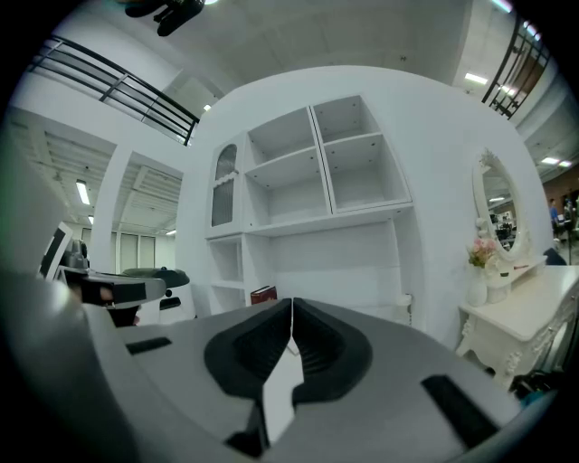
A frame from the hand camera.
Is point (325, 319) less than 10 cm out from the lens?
yes
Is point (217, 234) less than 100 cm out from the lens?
yes
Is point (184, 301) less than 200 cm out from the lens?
yes
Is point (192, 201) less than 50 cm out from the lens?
no
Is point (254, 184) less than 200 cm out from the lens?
yes
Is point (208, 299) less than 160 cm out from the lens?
yes
